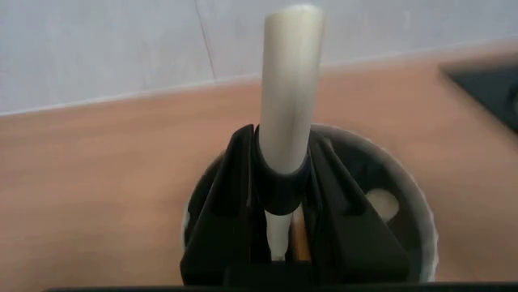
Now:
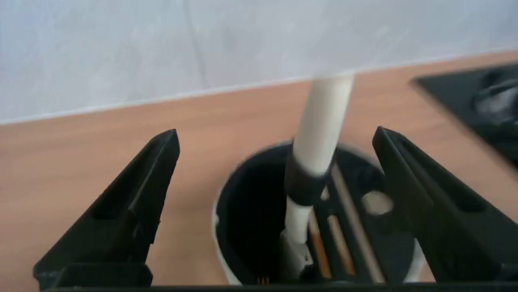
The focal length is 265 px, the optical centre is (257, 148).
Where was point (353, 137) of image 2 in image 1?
[366, 131]
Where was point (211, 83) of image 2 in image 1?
[220, 73]
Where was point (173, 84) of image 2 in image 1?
[181, 74]
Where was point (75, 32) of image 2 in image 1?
[83, 21]
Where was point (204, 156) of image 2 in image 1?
[207, 148]
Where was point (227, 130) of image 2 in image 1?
[233, 121]
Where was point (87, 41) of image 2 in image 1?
[94, 30]
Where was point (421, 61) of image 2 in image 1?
[447, 49]
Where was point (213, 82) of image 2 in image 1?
[221, 72]
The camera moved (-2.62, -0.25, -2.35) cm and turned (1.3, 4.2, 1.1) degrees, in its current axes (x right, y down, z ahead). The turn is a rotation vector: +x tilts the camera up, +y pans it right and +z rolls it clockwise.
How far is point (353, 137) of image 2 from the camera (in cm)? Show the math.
Same point in image 1: (366, 131)
Lens distortion: small
Without the rotation = (366, 131) rotated by (-1.3, -4.2, -1.1) degrees = (344, 136)
Shift in x = 344 - 353 = -9 px, too small to triangulate
Depth ≈ 52.6 cm
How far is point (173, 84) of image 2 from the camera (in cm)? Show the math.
Same point in image 1: (181, 74)
Lens distortion: small
Without the rotation = (181, 74) rotated by (-1.3, -4.2, -1.1) degrees = (159, 80)
Shift in x = 159 - 173 = -14 px
Pixels from centre = 159 - 257 = -98 px
Depth = (focal length · move right - pixels from centre · move ahead) / shift = (265 · (-2.62) - (-98) · (-2.35)) / (-14) = (-694.3 - 230.3) / (-14) = -924.6 / (-14) = 66.0 cm
